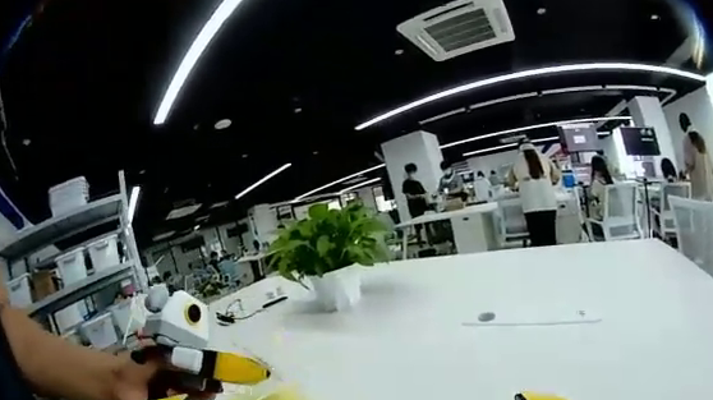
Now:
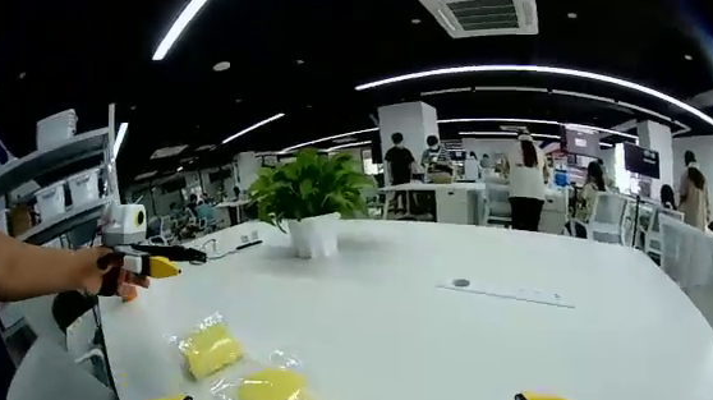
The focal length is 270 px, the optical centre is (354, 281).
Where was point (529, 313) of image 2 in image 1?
[555, 337]
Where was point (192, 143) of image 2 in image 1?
[205, 202]
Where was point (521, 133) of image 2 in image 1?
[522, 142]
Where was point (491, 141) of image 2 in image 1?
[495, 156]
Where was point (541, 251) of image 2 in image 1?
[560, 264]
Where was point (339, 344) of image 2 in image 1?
[372, 397]
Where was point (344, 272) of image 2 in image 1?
[370, 322]
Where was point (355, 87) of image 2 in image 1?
[355, 127]
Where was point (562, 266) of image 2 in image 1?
[583, 277]
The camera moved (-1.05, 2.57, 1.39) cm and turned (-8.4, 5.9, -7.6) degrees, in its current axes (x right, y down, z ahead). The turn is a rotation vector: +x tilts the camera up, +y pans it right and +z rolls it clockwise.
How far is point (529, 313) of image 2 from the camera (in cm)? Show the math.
Match in image 1: (555, 337)
Lens distortion: too large to triangulate
Estimated depth ≈ 39.4 cm
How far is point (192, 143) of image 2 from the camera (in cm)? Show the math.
Match in image 1: (205, 202)
Lens distortion: too large to triangulate
Estimated depth ≈ 427.3 cm
